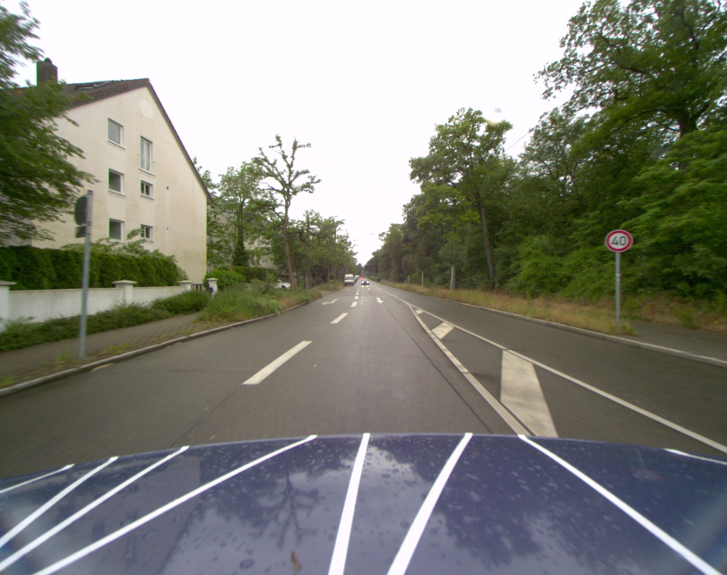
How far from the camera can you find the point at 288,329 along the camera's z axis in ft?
32.9

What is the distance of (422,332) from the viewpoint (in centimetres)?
905

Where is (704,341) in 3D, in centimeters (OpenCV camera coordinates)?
(923, 147, 808)

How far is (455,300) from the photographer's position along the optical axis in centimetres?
1960

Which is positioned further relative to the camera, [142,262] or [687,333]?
[142,262]

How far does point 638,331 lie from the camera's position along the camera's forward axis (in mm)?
9729

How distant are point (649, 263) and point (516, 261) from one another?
12080 mm

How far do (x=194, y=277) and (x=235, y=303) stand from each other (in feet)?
43.7

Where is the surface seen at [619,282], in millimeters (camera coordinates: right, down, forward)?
(12583, -248, 14656)

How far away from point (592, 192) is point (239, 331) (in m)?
25.5

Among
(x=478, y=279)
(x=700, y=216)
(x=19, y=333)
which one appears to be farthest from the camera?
(x=478, y=279)

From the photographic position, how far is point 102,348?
23.8 feet

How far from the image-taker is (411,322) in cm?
1100

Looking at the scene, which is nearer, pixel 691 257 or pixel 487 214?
pixel 691 257

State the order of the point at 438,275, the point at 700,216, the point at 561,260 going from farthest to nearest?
the point at 438,275, the point at 561,260, the point at 700,216

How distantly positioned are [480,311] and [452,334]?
24.0 ft

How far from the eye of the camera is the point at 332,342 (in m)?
7.78

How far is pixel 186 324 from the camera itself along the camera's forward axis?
10.9 metres

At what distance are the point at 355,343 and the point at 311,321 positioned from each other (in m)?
4.40

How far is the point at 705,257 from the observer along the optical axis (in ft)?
32.3

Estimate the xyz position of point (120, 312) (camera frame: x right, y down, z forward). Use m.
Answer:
(-8.08, 0.82, 10.18)

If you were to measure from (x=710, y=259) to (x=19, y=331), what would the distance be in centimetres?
1982

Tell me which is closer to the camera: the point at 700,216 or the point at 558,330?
the point at 558,330
